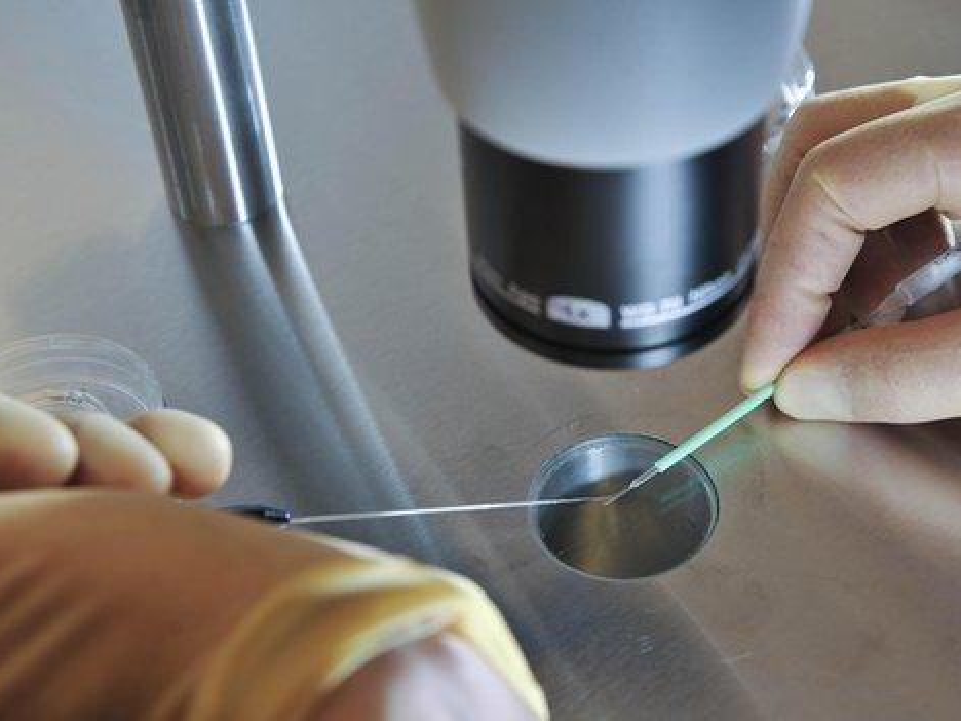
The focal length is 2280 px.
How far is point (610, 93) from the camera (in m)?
0.315
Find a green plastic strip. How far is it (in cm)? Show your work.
Position in the image: (715, 428)
Edge pixels: (656, 469), (773, 387)
Size in the image = √((773 - 656)² + (469 - 387)²) = 143 px
Physical size ≈ 2.9 cm
Depth = focal length · physical size / size in the image = 2280 · 2.9 / 143 = 46.2 cm
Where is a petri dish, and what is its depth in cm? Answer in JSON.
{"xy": [62, 376], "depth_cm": 47.7}
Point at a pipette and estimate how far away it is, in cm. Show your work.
Position in the image: (401, 512)
Edge pixels: (228, 512), (606, 496)
Size in the image = √((606 - 228)² + (512 - 496)²) = 378 px
Physical size ≈ 7.3 cm
Depth = focal length · physical size / size in the image = 2280 · 7.3 / 378 = 44.0 cm
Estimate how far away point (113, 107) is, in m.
0.540
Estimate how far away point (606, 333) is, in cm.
34.4
